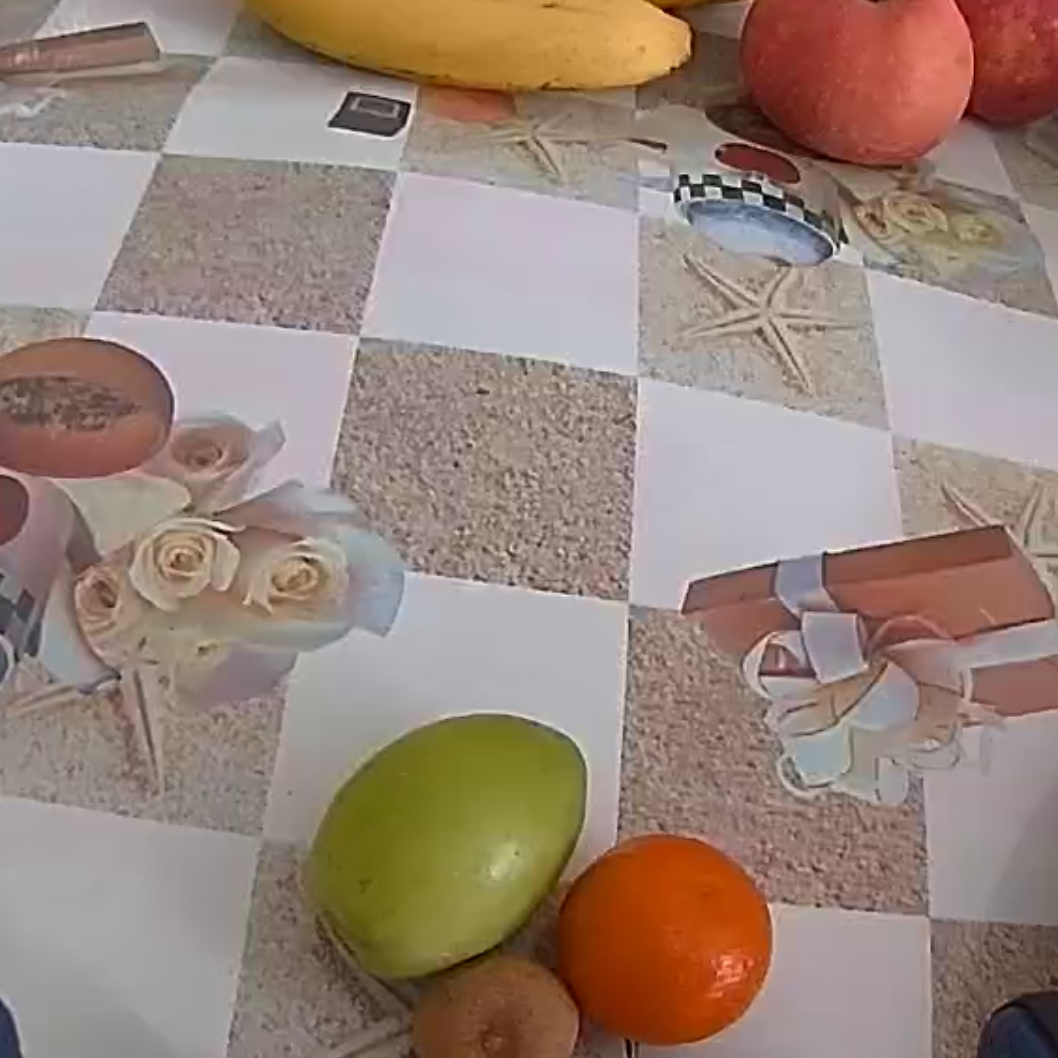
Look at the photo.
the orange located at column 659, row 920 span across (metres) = 0.036
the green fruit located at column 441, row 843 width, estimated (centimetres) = 5.0
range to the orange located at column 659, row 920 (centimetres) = 18.2
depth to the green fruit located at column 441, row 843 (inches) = 7.0
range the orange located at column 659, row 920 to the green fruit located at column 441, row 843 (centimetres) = 3.7
